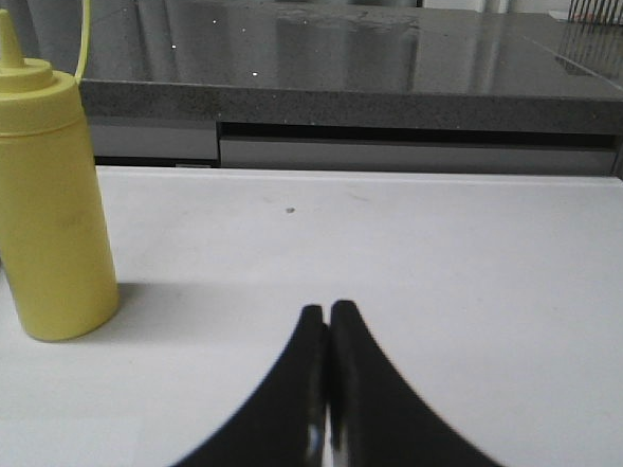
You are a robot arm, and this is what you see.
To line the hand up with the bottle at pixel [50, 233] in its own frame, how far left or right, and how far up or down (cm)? left 16.7 cm and down 5.5 cm
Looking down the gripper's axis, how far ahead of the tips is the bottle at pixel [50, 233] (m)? 0.183 m
